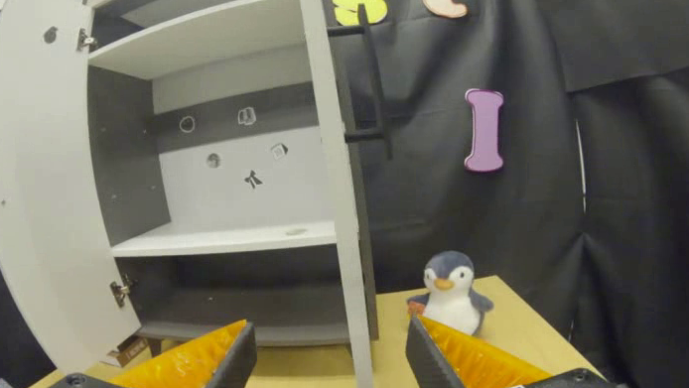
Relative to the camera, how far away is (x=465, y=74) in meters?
0.870

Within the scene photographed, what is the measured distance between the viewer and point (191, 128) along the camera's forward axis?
0.735 metres

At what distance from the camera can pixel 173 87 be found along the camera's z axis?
0.713 m

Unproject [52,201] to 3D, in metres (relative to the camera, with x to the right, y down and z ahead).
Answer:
(-0.493, 0.011, 0.365)

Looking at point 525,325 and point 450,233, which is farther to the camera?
point 450,233

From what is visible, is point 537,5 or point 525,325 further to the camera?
point 537,5

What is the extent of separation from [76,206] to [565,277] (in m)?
1.425

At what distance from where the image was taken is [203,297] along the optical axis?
69.6 centimetres

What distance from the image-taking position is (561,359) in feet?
1.324

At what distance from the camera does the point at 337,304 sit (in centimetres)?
63.7

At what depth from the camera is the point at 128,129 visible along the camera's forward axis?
0.614 meters

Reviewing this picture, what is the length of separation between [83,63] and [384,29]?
33.16 inches

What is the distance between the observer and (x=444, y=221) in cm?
97.7

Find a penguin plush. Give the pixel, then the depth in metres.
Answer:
(451, 292), 0.555 metres

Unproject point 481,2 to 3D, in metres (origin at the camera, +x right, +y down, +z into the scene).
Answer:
(0.471, -0.727, 0.806)

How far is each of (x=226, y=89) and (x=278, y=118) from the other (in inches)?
6.42

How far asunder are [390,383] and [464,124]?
80.9 cm

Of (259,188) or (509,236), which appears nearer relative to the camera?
(259,188)
